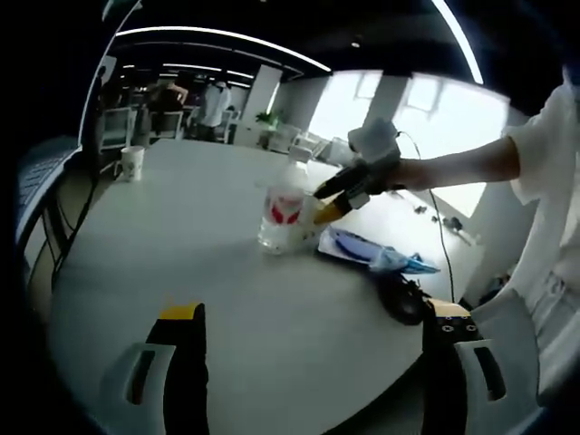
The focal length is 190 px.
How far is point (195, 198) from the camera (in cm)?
38.0
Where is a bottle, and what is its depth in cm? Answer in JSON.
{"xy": [285, 197], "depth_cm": 26.8}
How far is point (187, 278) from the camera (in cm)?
21.0
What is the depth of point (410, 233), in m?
0.697
